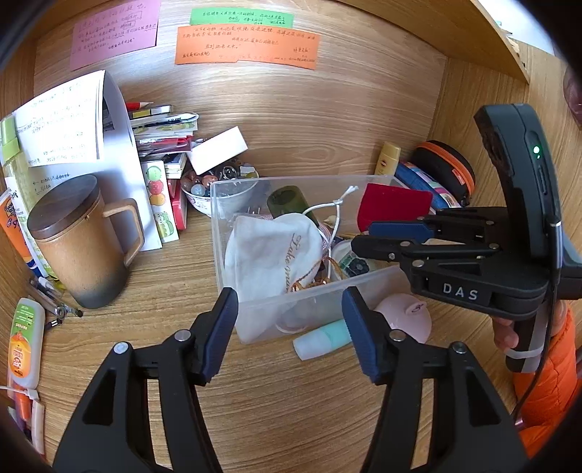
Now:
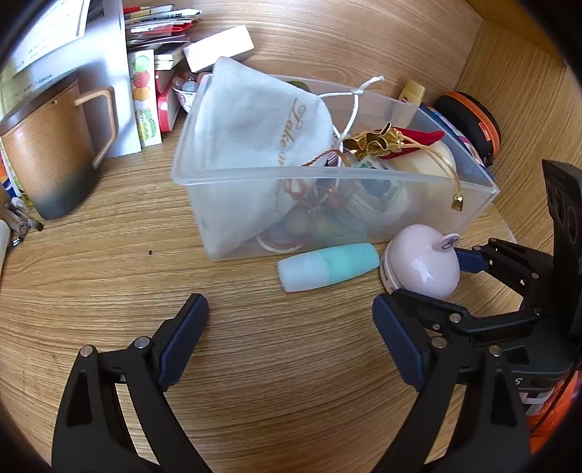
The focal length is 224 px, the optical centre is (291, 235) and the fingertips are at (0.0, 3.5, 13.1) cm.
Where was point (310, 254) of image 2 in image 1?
[315, 331]
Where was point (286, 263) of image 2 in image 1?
[299, 340]
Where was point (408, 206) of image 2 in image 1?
[385, 284]
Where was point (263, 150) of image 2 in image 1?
[273, 268]
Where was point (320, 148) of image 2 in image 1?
[314, 259]
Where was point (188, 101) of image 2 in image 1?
[198, 202]
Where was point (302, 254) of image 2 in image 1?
[309, 332]
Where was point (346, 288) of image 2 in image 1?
[344, 351]
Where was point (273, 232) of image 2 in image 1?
[286, 318]
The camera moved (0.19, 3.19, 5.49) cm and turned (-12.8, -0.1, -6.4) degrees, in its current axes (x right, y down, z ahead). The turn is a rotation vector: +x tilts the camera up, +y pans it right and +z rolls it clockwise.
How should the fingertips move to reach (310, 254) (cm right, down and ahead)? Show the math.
Match in image 1: (315, 331)
Lens distortion: too large to triangulate
Depth by eye ≈ 14.0 cm
Right of the camera = (x − centre x) × depth / focal length = (310 − 291) × 14.0 / 224 = 1.2 cm
Down from the camera = (y − centre y) × depth / focal length = (254 − 235) × 14.0 / 224 = 1.2 cm
From the fingertips = (right, down, depth) − fingertips = (1.2, 1.2, 14.0) − (0.0, 3.5, 13.1) = (1.2, -2.3, 0.9) cm
Would closing now pinch that exact spot? no
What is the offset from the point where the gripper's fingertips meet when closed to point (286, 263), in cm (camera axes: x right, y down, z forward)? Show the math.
Match in image 1: (299, 340)
Lens distortion: too large to triangulate
Depth by eye ≈ 13.3 cm
Right of the camera = (x − centre x) × depth / focal length = (286 − 291) × 13.3 / 224 = -0.3 cm
Down from the camera = (y − centre y) × depth / focal length = (263 − 235) × 13.3 / 224 = 1.7 cm
From the fingertips = (right, down, depth) − fingertips = (-0.3, 1.7, 13.3) − (0.0, 3.5, 13.1) = (-0.3, -1.8, 0.2) cm
Would closing now pinch that exact spot? maybe
